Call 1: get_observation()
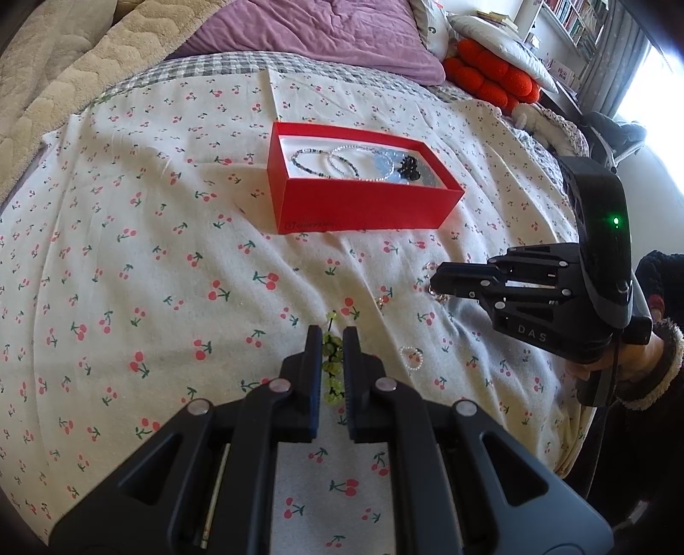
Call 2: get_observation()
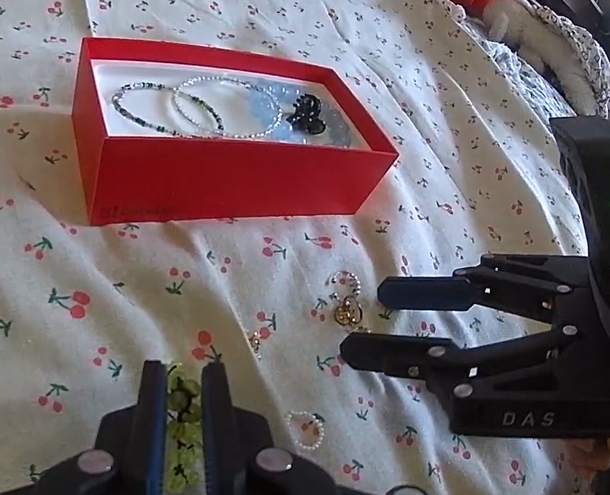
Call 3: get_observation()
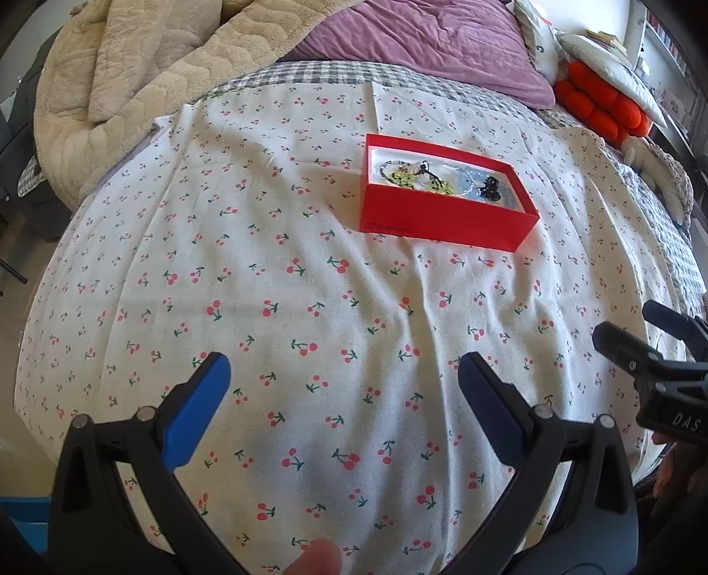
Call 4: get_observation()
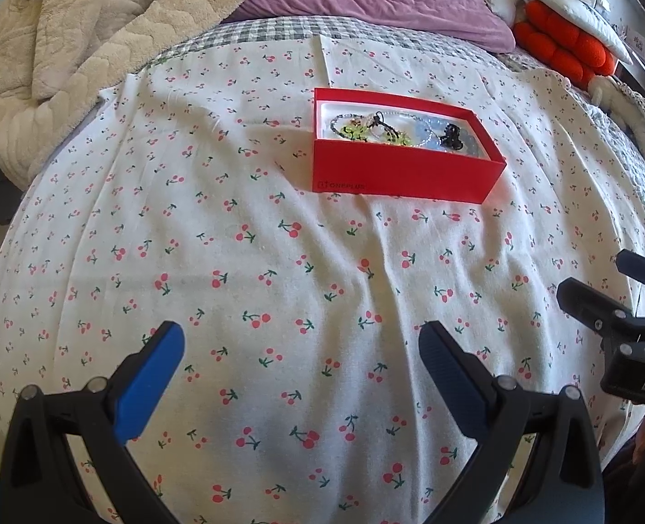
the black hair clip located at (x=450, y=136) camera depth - 23.3 cm
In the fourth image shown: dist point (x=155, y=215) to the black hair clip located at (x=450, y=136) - 28.7 cm
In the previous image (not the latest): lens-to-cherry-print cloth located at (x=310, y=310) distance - 20.4 cm
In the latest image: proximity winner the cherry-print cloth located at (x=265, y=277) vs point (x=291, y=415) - point (x=291, y=415)
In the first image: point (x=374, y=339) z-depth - 18.1 cm
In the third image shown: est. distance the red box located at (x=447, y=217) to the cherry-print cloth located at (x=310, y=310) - 14.5 cm
